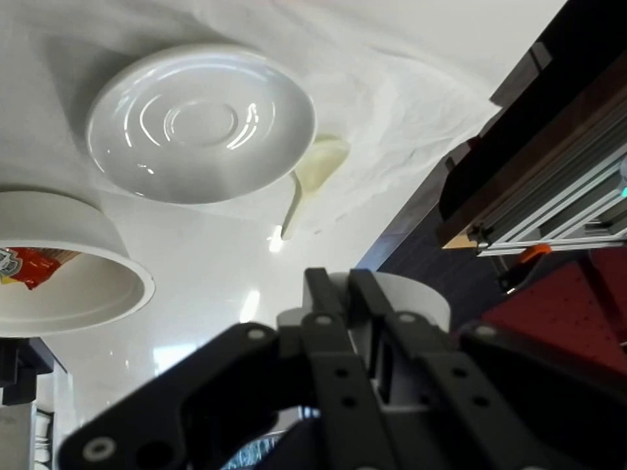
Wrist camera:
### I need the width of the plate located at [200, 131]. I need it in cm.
11.5 cm

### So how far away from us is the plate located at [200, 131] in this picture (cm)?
25.8 cm

